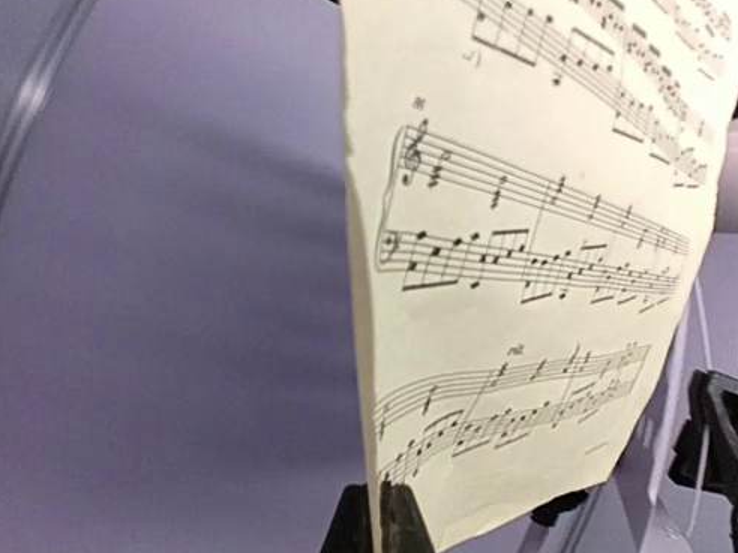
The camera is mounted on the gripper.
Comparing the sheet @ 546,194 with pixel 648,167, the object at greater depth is pixel 648,167.
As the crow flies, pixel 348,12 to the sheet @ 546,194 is 6.2 cm.
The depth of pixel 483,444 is 13.0 cm.
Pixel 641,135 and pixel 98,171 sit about 60.7 cm from each other.
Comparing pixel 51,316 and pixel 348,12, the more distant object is pixel 51,316.
